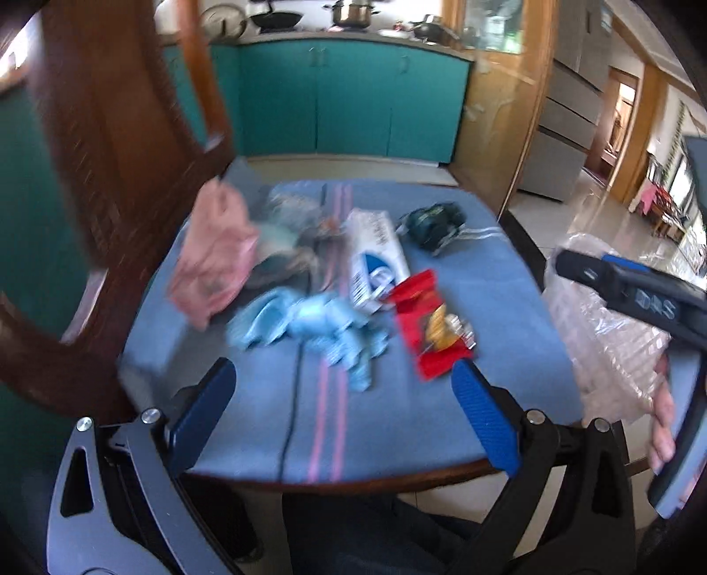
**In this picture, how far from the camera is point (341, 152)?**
1483 mm or so.

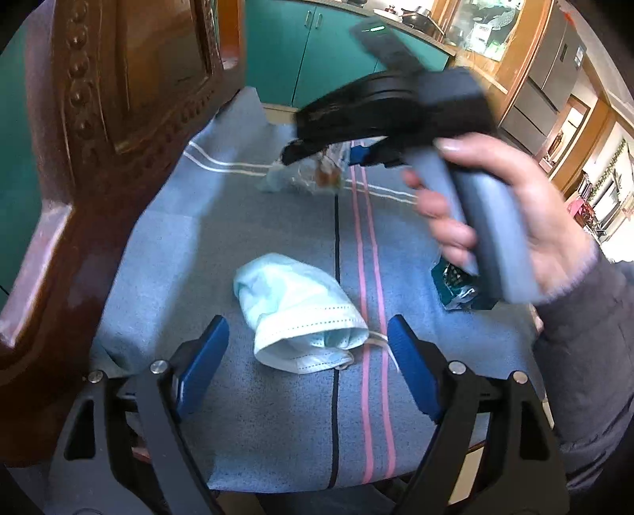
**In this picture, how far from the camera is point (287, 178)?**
228 mm or so.

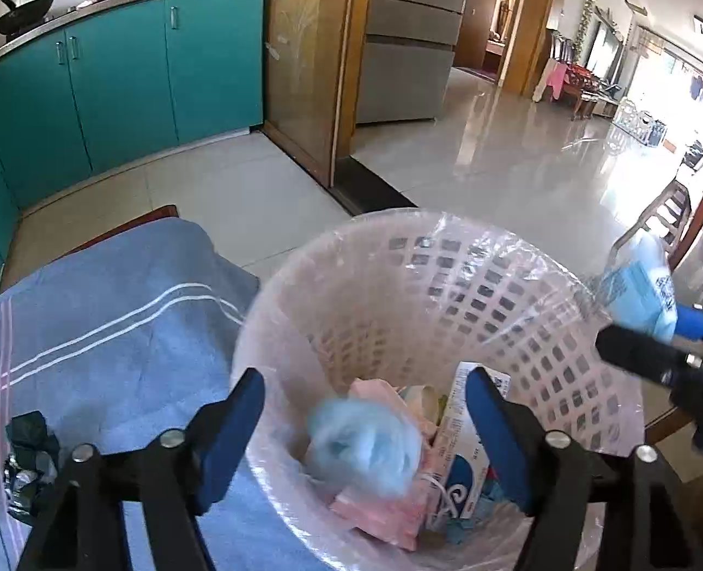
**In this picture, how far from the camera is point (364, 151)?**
1443 mm or so.

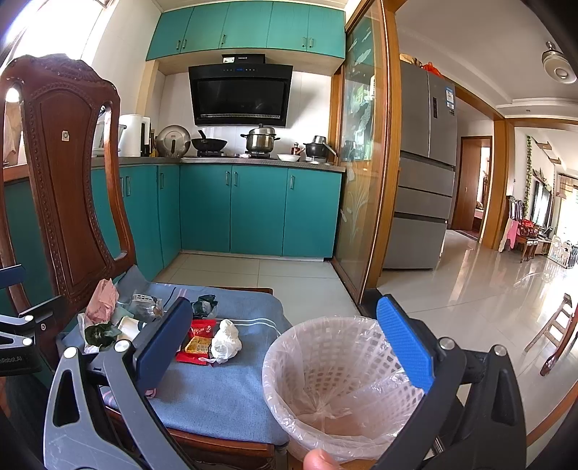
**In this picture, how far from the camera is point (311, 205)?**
1707 mm or so.

